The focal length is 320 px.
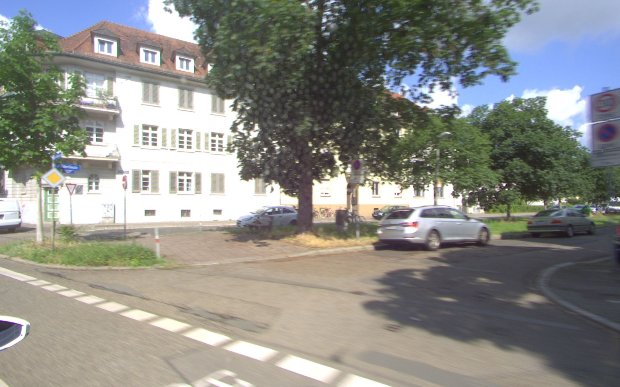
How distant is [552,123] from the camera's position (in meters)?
22.0

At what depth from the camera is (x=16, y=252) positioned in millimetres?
9320

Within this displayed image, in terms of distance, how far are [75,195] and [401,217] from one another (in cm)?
2257

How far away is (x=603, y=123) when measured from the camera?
6.80 metres

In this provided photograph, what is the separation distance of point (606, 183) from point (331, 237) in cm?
3695

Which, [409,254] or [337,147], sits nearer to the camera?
[409,254]

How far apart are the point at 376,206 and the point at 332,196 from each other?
613 centimetres

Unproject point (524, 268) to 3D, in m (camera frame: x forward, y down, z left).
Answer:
(7.54, 1.58, -5.09)

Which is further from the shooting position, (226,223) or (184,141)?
(184,141)

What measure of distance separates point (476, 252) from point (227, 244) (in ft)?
27.2

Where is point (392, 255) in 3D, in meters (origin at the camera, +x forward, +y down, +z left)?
(9.30, 1.59, -2.42)

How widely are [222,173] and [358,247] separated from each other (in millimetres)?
18820

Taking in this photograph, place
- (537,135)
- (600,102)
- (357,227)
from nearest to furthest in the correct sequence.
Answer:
(600,102) → (357,227) → (537,135)

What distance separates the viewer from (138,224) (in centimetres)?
2159

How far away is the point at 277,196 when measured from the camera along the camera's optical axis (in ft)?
98.3

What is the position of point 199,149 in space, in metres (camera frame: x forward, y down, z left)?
(25.98, -3.96, 9.11)

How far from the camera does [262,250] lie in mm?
10459

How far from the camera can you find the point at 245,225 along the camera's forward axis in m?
18.6

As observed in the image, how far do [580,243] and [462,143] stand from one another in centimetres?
724

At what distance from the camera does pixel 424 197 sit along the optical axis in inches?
1595

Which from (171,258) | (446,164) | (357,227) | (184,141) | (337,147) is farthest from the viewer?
(184,141)

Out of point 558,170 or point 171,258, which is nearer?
point 171,258

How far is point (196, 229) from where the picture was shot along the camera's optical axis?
729 inches
